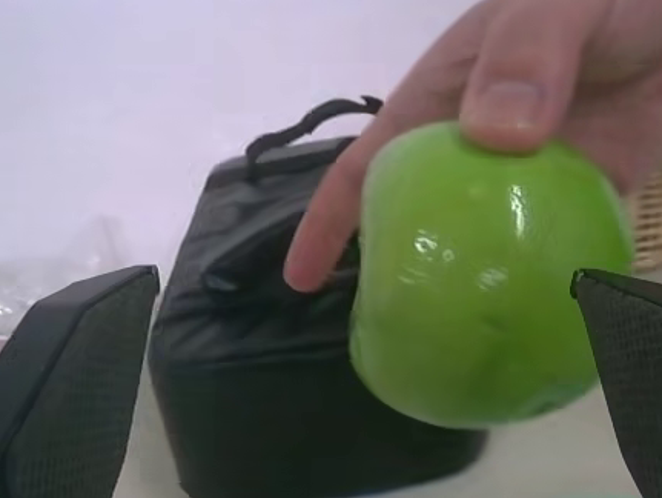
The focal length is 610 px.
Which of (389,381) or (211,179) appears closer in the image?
(389,381)

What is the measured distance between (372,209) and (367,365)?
0.118ft

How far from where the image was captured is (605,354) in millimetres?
98

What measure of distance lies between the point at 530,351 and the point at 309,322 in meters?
0.224

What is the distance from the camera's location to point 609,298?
0.322 ft

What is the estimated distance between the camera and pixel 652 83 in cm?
17.5

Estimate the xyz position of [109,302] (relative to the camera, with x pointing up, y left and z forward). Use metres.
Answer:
(-0.007, 0.030, 0.082)

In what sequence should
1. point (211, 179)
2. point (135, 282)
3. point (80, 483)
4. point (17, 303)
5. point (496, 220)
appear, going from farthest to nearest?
point (211, 179)
point (17, 303)
point (496, 220)
point (135, 282)
point (80, 483)

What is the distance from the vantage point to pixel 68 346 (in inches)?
2.73

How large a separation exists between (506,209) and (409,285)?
24 mm

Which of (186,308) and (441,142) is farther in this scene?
(186,308)

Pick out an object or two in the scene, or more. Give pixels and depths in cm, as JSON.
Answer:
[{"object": "apple", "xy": [490, 277], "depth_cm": 11.6}]

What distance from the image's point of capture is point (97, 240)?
0.601 meters

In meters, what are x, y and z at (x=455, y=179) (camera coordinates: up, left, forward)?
(0.014, -0.025, 0.124)

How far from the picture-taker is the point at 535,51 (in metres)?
0.131

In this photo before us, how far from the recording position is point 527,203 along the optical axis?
0.394 ft

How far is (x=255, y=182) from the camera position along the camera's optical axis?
56.1cm

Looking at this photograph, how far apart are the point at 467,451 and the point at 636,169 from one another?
22.7 centimetres
